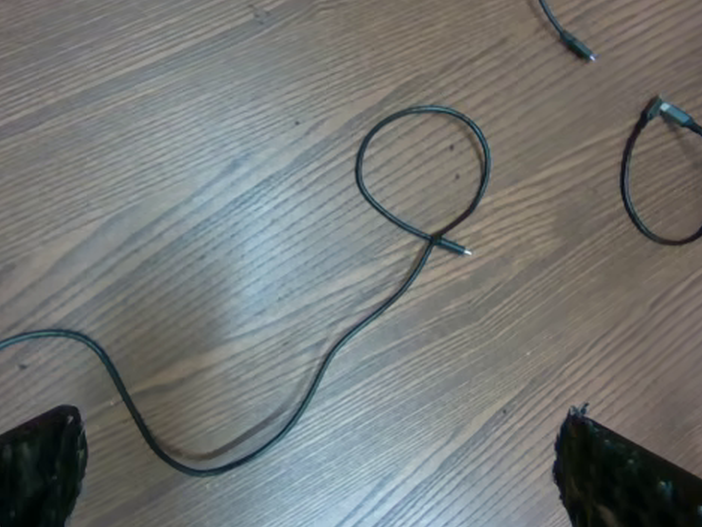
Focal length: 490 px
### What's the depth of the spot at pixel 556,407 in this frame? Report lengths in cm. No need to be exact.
45 cm.

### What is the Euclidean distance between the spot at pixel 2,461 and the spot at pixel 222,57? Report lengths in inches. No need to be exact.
15 in.

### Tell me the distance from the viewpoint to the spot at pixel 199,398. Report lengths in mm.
365 mm.

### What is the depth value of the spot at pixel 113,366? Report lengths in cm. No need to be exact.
35 cm.

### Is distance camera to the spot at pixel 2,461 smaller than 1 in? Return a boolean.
False

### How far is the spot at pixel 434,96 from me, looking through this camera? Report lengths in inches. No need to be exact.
17 in.

